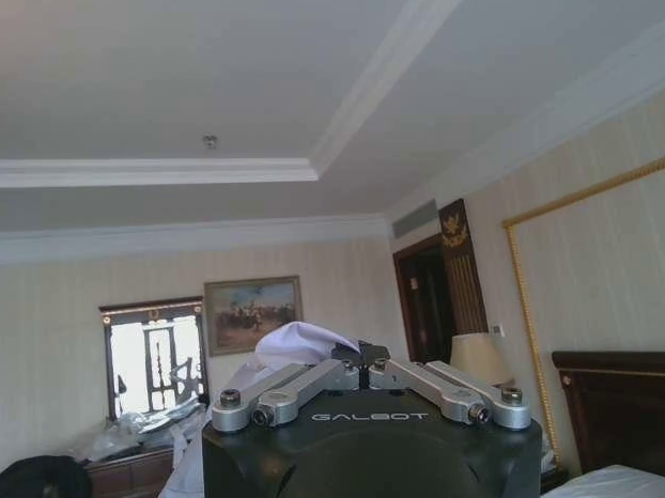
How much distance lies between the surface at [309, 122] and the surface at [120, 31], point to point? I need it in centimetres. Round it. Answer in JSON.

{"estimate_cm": 107}

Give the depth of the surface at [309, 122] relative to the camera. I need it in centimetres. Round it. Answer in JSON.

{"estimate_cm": 235}

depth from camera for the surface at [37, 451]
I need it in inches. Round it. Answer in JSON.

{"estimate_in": 114}

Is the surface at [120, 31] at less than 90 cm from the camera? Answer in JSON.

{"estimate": false}

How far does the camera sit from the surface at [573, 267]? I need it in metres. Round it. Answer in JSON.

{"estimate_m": 2.21}

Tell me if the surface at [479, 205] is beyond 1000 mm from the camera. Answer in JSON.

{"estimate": true}

